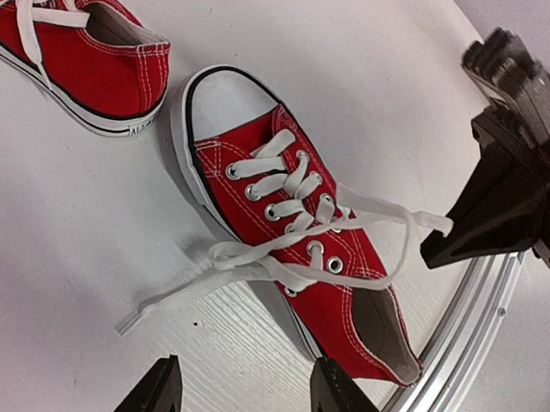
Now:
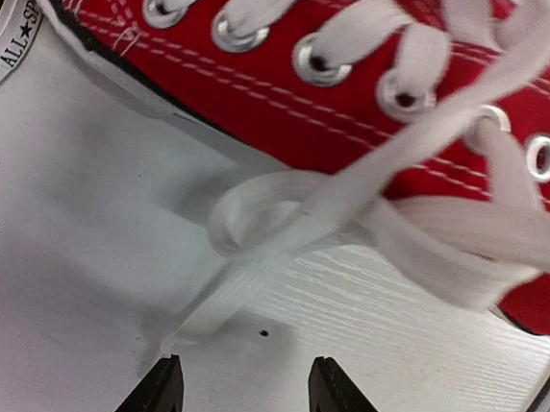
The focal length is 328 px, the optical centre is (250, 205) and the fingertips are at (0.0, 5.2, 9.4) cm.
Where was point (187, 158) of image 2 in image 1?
[195, 227]
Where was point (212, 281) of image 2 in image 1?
[184, 284]
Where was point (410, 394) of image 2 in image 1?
[261, 398]
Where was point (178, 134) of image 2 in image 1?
[195, 215]
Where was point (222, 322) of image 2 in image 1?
[177, 309]
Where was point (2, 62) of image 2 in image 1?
[131, 131]
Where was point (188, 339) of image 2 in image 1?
[159, 310]
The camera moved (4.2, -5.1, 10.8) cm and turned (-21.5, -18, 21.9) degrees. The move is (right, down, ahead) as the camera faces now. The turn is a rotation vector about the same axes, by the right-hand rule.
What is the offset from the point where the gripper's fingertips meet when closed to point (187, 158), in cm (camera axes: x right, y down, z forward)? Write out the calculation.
Same point in image 1: (195, 227)
Lens distortion: small
With the camera's turn undone = (195, 227) rotated by (21.5, 18, -21.9) degrees = (286, 102)
Disparity in x = 286 − 187 = 99 px
Pixels from centre = 286 − 250 = 36 px
Depth = (focal length × move right − pixels from centre × move ahead) / disparity = (328 × 4.2 − 36 × 10.8) / 99 = (1377.6 − 388.8) / 99 = 988.8 / 99 = 10.0 cm
Right of the camera = (x − centre x) × depth / focal length = (187 − 250) × 10.0 / 328 = -1.9 cm
Down from the camera = (y − centre y) × depth / focal length = (158 − 205) × 10.0 / 328 = -1.4 cm
From the fingertips = (right, down, depth) − fingertips = (-1.9, -1.4, 10.0) − (0.0, 5.2, 9.4) = (-1.9, -6.6, 0.6) cm
Between the fingers? no
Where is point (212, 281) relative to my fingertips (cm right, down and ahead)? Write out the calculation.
Same point in image 1: (184, 284)
Lens distortion: small
With the camera's turn undone = (184, 284) rotated by (21.5, 18, -21.9) degrees = (297, 160)
Disparity in y = 160 − 281 = -121 px
Pixels from centre = 160 − 205 = -45 px
Depth = (focal length × move down − pixels from centre × move ahead) / disparity = (328 × (-5.1) − (-45) × 10.8) / (-121) = (-1672.8 − (-486)) / (-121) = -1186.8 / (-121) = 9.8 cm
Right of the camera = (x − centre x) × depth / focal length = (212 − 250) × 9.8 / 328 = -1.1 cm
Down from the camera = (y − centre y) × depth / focal length = (281 − 205) × 9.8 / 328 = 2.3 cm
From the fingertips = (right, down, depth) − fingertips = (-1.1, 2.3, 9.8) − (0.0, 5.2, 9.4) = (-1.1, -2.9, 0.4) cm
Between the fingers? no
